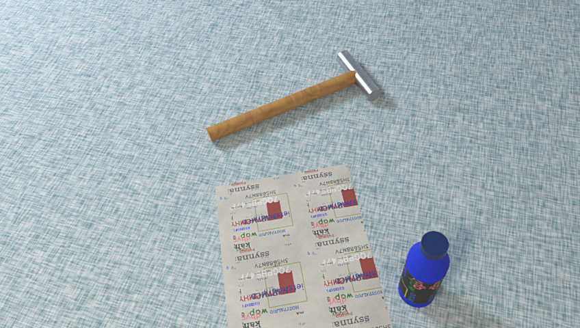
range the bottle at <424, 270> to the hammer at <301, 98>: 38.6 cm.
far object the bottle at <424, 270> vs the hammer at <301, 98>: The hammer.
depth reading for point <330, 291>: 67.8 cm.
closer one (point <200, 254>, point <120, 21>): Point <200, 254>.
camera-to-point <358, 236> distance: 72.3 cm.
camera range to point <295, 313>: 66.4 cm.
